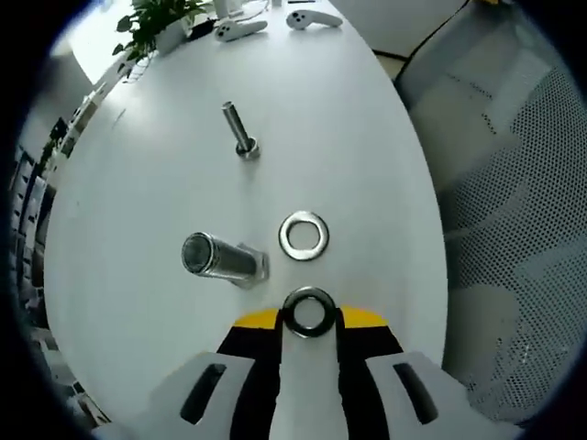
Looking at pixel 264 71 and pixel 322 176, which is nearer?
pixel 322 176

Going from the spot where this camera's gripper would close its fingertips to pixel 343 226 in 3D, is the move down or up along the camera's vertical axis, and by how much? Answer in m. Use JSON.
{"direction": "up", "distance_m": 0.048}

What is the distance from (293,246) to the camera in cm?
14.6

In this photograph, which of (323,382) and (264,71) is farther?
(264,71)

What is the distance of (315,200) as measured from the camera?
15.9 centimetres

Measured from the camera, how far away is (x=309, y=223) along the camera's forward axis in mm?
147

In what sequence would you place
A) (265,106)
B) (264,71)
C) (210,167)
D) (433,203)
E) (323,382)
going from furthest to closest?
(264,71) → (265,106) → (210,167) → (433,203) → (323,382)

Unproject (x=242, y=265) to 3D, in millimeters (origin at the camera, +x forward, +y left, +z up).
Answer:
(111, 38, -25)

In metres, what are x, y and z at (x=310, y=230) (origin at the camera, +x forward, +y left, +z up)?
(0.149, -0.003, -0.006)

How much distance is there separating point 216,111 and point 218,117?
17 mm

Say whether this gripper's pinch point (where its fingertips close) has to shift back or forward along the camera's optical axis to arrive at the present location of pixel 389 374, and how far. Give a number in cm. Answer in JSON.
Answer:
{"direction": "back", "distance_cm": 7.4}

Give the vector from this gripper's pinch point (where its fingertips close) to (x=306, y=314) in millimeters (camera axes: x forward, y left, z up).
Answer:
(8, -3, -17)

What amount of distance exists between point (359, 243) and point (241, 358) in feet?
0.38

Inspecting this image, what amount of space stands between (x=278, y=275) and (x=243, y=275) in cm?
3.2

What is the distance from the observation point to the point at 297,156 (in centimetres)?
17.2

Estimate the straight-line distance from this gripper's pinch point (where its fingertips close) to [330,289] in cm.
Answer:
2.5

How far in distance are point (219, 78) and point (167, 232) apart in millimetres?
261

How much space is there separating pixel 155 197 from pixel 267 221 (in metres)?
0.14

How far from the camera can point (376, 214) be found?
0.503 ft

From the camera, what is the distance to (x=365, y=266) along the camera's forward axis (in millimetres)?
142

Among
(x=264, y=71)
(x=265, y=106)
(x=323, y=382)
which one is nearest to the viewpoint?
(x=323, y=382)

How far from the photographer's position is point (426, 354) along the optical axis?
0.376 ft

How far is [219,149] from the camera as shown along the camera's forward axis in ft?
0.59

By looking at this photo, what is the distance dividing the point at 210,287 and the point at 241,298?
3.0cm

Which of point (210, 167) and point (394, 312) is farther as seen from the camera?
point (210, 167)

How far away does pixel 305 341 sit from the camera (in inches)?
4.98

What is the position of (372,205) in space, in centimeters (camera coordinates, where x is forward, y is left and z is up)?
(15.6, -5.6, 1.5)
